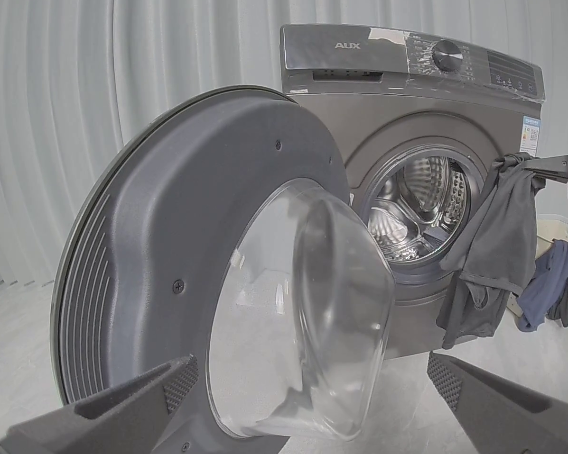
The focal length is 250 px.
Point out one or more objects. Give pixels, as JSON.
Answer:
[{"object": "dark blue garment", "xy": [550, 284]}]

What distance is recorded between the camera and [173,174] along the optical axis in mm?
116

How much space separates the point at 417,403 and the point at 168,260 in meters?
0.729

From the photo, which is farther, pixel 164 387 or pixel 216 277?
pixel 216 277

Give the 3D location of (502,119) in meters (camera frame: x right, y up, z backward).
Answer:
(0.450, 0.233, -0.372)

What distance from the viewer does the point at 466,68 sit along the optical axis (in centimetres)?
33.9

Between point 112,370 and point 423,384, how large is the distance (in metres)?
0.764

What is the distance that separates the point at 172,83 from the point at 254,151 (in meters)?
0.896

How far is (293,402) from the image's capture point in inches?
6.08

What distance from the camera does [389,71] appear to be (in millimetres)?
352

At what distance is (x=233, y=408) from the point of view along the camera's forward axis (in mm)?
159

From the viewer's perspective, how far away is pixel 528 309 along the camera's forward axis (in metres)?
0.582

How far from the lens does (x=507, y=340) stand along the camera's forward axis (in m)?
0.605

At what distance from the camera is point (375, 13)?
0.689m

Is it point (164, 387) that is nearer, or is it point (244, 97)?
point (164, 387)

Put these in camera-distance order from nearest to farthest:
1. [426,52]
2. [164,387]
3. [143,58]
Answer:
[164,387] → [426,52] → [143,58]

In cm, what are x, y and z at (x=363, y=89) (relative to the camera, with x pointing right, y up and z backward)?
(13.2, 23.8, -37.8)

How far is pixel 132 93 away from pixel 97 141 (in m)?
0.247
